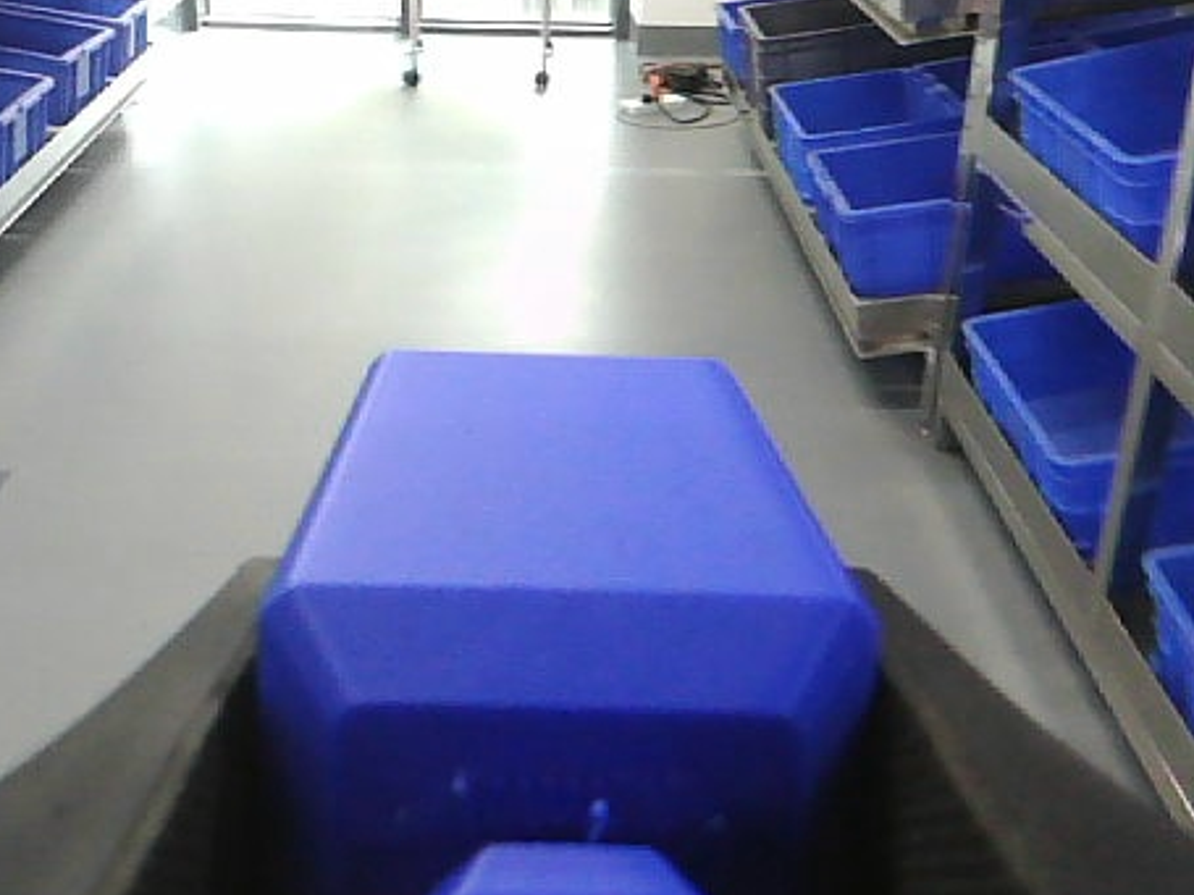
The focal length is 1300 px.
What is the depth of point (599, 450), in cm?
11.6
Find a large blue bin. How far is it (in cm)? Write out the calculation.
Location: (562, 612)
Endpoints: (261, 665), (877, 629)
Size in the image = √((877 - 261)² + (665 - 629)²) = 617 px
Real size ≈ 4.5 cm
Depth = focal length × real size / size in the image = 1300 × 4.5 / 617 = 9.5 cm
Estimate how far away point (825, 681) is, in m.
0.091
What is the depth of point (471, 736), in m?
0.086
